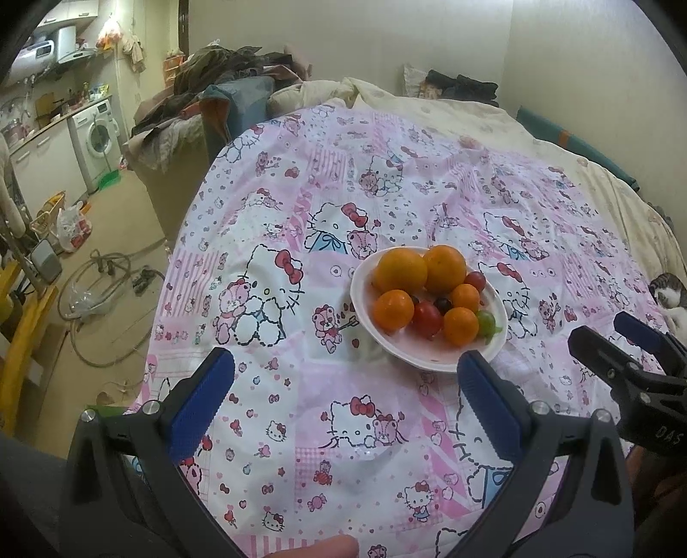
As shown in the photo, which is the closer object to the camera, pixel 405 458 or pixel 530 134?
pixel 405 458

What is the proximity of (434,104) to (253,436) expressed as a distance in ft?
4.842

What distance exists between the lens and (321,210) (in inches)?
16.58

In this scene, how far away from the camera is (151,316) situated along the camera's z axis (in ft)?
2.566

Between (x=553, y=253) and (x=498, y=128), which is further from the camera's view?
(x=498, y=128)

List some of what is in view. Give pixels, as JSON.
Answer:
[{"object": "washing machine", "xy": [101, 133]}]

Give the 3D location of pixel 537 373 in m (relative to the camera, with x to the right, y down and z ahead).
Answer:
(0.221, 0.113, 0.228)

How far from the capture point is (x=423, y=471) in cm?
17.5

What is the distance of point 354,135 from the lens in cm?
60.6

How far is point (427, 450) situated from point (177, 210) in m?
0.929

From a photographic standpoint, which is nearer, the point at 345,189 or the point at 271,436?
the point at 271,436

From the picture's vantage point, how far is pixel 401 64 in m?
1.205

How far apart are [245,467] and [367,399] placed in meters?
0.127

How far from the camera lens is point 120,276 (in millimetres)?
887

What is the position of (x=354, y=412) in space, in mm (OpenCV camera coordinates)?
(9, 124, 217)

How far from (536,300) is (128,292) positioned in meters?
1.307

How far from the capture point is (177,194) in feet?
2.274

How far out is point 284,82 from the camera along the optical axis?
2.418 ft
